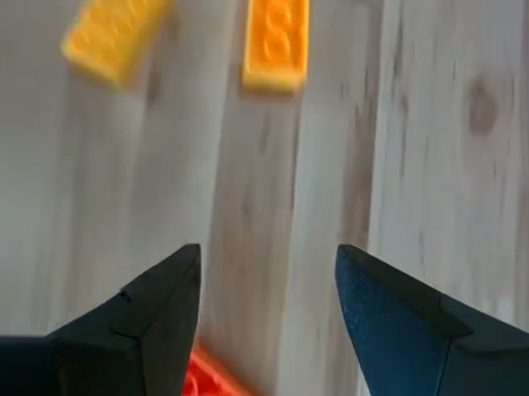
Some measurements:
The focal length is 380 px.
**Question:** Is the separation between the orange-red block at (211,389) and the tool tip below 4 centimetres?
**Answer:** no

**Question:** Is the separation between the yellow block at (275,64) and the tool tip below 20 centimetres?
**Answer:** yes

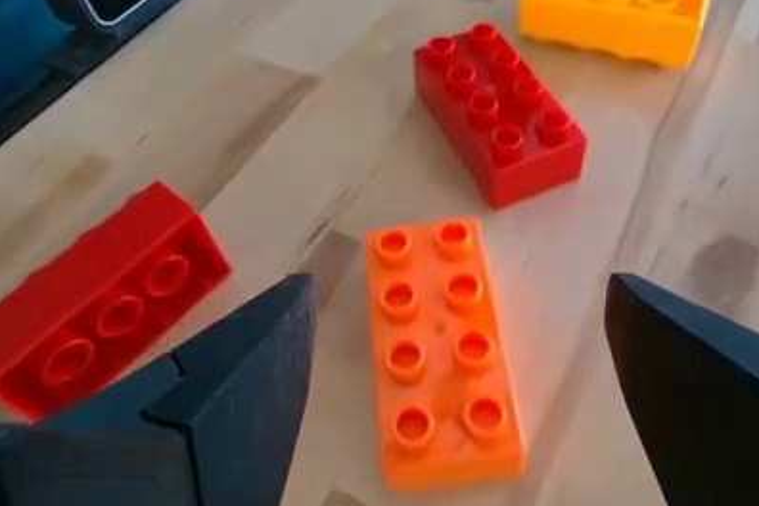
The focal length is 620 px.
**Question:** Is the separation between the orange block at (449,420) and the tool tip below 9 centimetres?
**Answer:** yes

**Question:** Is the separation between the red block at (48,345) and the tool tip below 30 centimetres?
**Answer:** yes

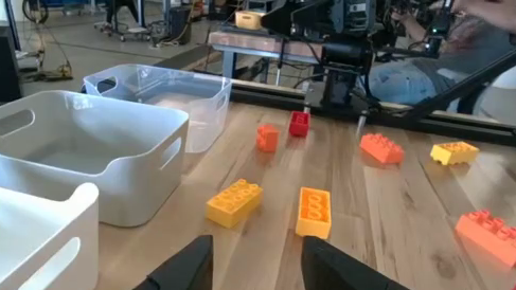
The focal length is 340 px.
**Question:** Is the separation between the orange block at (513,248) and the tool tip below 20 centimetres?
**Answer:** no

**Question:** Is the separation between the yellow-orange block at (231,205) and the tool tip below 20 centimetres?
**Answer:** no

